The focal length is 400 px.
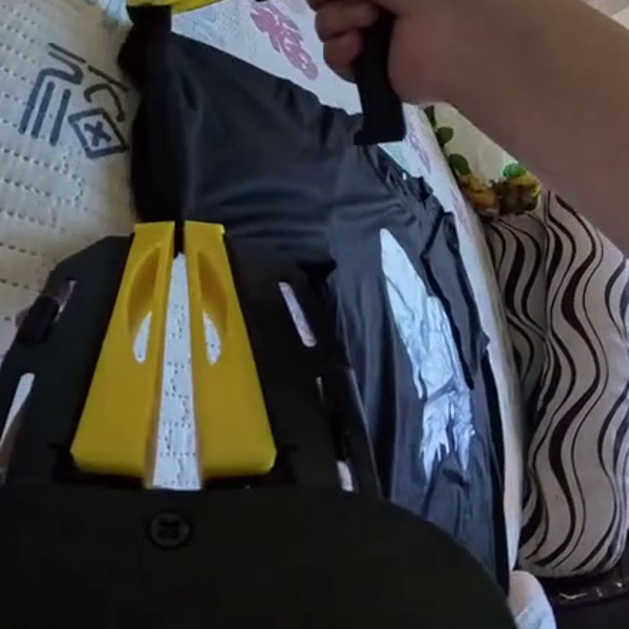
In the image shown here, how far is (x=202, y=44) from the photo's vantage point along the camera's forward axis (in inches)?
11.19

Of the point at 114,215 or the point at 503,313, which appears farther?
the point at 503,313

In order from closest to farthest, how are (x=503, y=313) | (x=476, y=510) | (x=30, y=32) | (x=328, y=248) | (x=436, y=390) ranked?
(x=30, y=32) < (x=328, y=248) < (x=436, y=390) < (x=476, y=510) < (x=503, y=313)

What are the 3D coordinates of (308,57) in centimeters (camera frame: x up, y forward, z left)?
(36.3, 50.6, -1.1)

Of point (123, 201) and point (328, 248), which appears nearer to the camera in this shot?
point (123, 201)

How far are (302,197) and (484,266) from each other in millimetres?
1000

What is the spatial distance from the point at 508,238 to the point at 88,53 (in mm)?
1512

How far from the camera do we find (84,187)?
0.17 m

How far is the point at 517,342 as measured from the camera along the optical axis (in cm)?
134.5

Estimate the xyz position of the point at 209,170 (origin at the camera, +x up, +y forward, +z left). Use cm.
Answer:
(9.3, 24.2, 6.6)

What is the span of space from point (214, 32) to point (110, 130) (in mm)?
220

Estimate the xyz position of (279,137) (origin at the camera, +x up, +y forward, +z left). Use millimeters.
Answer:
(157, 337, 26)

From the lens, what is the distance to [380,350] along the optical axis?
387 mm

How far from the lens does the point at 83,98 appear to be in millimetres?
176

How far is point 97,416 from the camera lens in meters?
0.07

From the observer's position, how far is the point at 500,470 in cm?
71.5

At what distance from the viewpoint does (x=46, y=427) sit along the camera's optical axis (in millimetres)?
61

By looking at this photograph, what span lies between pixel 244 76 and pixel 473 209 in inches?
50.27

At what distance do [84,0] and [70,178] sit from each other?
0.16 m

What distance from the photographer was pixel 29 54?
0.15 m

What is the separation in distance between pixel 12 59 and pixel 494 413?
2.743 feet

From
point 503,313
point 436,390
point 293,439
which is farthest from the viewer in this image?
point 503,313
